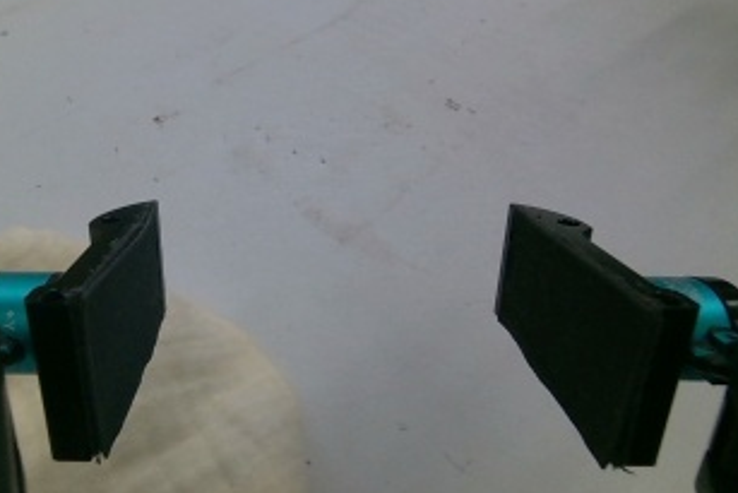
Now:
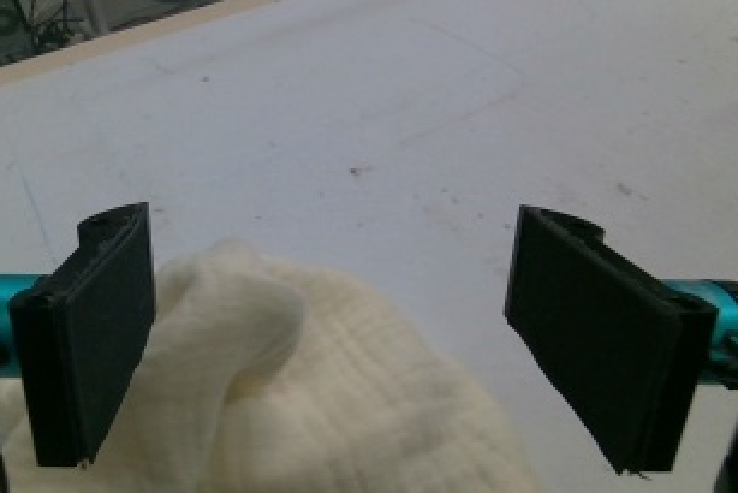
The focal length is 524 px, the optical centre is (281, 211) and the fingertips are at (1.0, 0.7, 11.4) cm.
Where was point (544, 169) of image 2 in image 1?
[370, 92]
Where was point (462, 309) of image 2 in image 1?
[262, 262]
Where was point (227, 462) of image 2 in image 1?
out of view
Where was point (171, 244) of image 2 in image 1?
out of view
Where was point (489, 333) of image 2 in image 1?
[293, 288]
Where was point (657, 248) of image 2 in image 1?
[483, 166]
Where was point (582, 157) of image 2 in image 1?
[412, 75]
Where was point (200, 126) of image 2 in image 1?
out of view
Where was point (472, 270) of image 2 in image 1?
[278, 216]
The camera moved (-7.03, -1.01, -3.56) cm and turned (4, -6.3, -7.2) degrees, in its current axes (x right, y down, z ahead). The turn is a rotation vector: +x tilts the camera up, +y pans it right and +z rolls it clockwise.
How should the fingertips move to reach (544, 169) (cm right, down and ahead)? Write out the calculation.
In image 1: (370, 92)
Lens distortion: small
Corrected for the turn = (370, 92) rotated by (-4, 6.3, 7.2) degrees = (441, 143)
Shift in x = 441 − 544 = -103 px
Pixels from centre = 441 − 281 = 160 px
Depth = (focal length × move right − pixels from centre × move ahead) / shift = (524 × (-7.03) − 160 × (-3.56)) / (-103) = (-3683.72 − (-569.6)) / (-103) = -3114.12 / (-103) = 30.2 cm
Right of the camera ≈ 15.3 cm
Down from the camera ≈ -2.5 cm
Offset = (right, down, depth) − fingertips = (15.3, -2.5, 30.2) − (1.0, 0.7, 11.4) = (14.3, -3.2, 18.8) cm
Would closing now pinch that exact spot? no
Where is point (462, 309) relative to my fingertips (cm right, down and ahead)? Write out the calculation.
In image 1: (262, 262)
Lens distortion: small
Corrected for the turn = (262, 262) rotated by (-4, 6.3, 7.2) degrees = (311, 300)
Shift in x = 311 − 462 = -151 px
Pixels from centre = 311 − 281 = 30 px
Depth = (focal length × move right − pixels from centre × move ahead) / shift = (524 × (-7.03) − 30 × (-3.56)) / (-151) = (-3683.72 − (-106.8)) / (-151) = -3576.92 / (-151) = 23.7 cm
Right of the camera = (x − centre x) × depth / focal length = (462 − 281) × 23.7 / 524 = 8.2 cm
Down from the camera = (y − centre y) × depth / focal length = (309 − 211) × 23.7 / 524 = 4.4 cm
Offset = (right, down, depth) − fingertips = (8.2, 4.4, 23.7) − (1.0, 0.7, 11.4) = (7.2, 3.7, 12.3) cm
Would closing now pinch that exact spot? no
